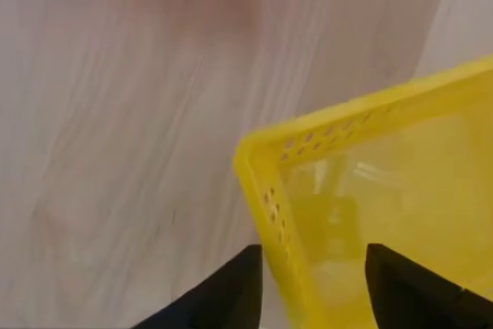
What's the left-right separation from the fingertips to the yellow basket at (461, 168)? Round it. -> 8 cm to the right.
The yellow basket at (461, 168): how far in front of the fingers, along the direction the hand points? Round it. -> 7 cm.
